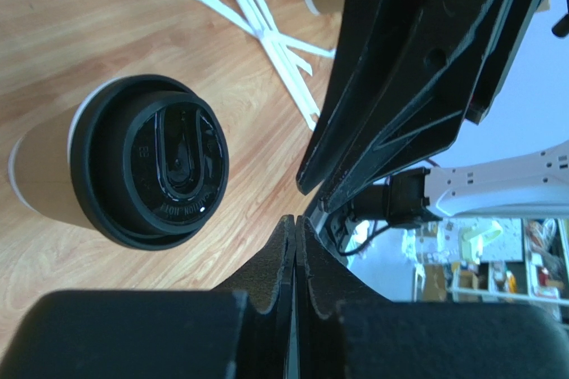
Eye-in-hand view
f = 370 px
[INFO] the black lid width: 3 inches
[INFO] real distance the black lid at (147, 155) to the unlidded brown paper cup at (323, 0): 18 inches
